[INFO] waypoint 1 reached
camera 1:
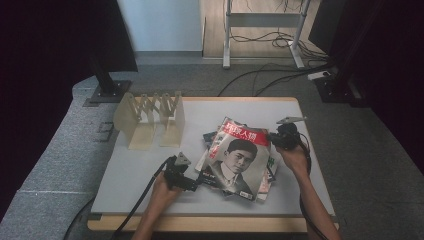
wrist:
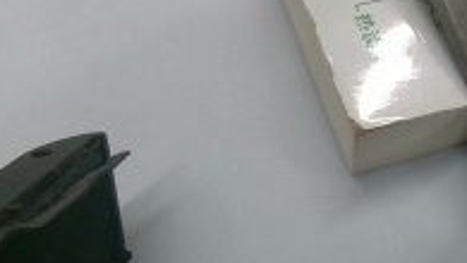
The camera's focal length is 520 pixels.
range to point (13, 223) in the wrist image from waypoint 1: 7.0 cm
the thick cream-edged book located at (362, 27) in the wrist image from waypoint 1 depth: 9.9 cm
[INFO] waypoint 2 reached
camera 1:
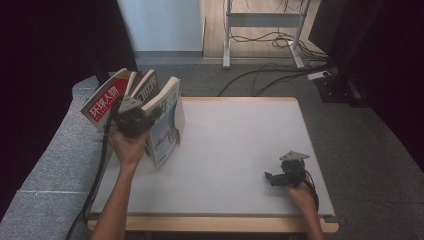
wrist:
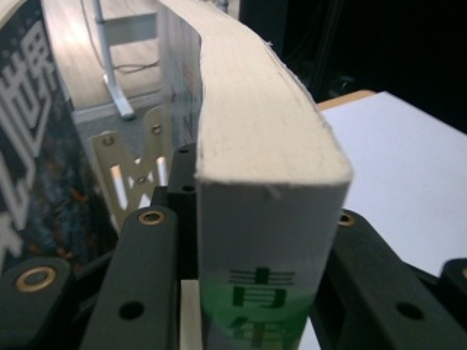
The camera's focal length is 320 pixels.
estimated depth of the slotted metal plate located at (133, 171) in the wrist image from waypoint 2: 28.4 cm
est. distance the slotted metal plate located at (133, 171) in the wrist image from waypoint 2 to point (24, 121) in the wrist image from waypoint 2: 14.6 cm
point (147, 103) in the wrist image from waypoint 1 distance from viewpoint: 11.7 cm
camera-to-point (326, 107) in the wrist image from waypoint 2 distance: 61.8 cm
